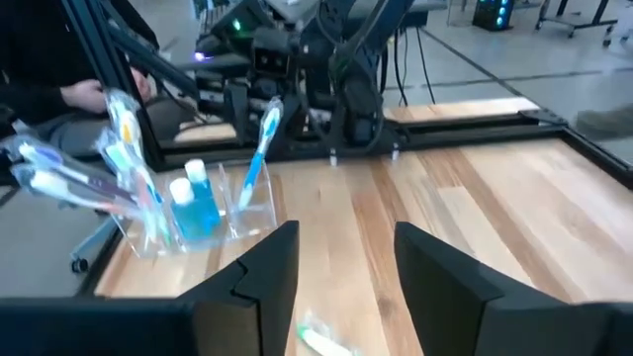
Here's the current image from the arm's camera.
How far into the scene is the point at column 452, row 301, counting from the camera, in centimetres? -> About 6.8 cm.
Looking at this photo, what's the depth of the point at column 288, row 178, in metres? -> I'd say 0.524 m.
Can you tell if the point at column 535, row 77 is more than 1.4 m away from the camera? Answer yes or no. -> yes
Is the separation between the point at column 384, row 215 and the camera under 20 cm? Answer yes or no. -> no
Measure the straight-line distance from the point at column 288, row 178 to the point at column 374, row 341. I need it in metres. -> Just about 0.286 m.
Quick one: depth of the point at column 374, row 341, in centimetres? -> Maybe 30.9 cm.
